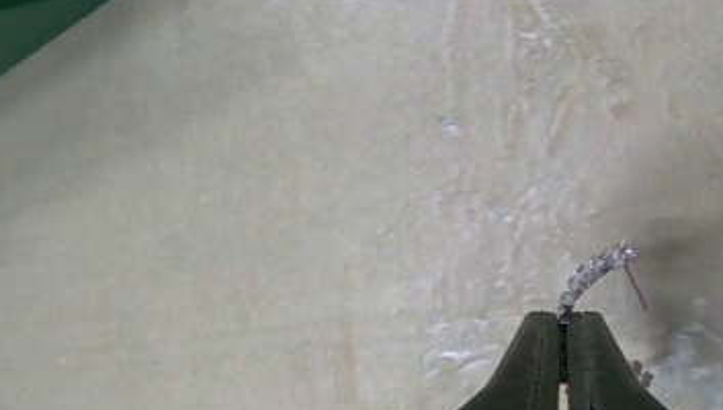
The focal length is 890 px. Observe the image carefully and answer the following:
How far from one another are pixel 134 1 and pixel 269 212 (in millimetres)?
48

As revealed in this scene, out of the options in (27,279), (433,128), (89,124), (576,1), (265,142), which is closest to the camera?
(576,1)

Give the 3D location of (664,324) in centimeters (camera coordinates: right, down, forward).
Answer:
(5.5, 2.2, 15.6)

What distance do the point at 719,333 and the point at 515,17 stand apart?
6.7 centimetres

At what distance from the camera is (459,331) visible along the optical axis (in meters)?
0.180

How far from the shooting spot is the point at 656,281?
15.4cm

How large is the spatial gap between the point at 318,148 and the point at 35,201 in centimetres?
8.0

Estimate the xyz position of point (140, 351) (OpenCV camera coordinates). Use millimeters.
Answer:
(-51, 35, 229)

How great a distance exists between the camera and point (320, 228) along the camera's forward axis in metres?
0.187

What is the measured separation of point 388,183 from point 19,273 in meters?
0.109

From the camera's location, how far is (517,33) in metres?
0.150

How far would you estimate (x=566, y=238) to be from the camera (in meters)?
0.160

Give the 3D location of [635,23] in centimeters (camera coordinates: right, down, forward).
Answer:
(4.4, -2.9, 13.9)

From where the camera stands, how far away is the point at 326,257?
189mm

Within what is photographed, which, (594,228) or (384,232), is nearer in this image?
(594,228)

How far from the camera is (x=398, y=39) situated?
0.162 m

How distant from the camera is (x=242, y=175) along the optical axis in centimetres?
19.2

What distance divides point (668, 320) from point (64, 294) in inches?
5.80

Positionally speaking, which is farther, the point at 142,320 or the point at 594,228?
the point at 142,320

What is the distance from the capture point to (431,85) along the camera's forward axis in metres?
0.162

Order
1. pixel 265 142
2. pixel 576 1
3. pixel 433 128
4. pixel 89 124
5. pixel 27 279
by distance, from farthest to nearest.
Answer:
1. pixel 27 279
2. pixel 89 124
3. pixel 265 142
4. pixel 433 128
5. pixel 576 1

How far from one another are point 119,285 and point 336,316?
0.187 ft
